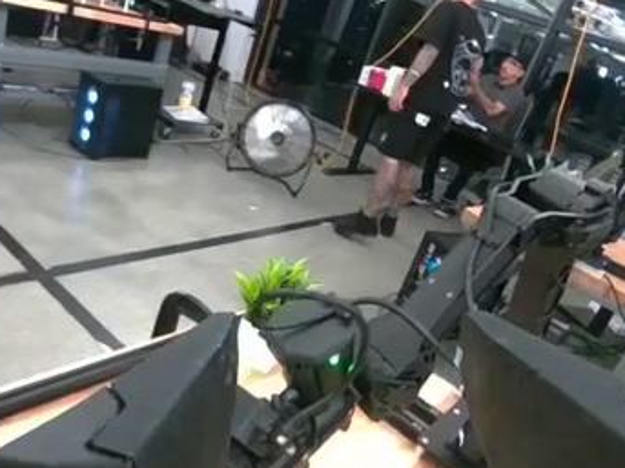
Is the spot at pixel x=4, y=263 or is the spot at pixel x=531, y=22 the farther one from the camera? The spot at pixel x=531, y=22, by depth.
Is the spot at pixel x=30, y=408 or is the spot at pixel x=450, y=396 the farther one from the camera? The spot at pixel x=450, y=396, by depth.
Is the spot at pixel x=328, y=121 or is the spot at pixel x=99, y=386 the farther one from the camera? The spot at pixel x=328, y=121, by depth.
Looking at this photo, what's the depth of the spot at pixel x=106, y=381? 29.1 inches, roughly.
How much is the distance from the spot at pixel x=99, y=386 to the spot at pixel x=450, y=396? About 21.7 inches apart.
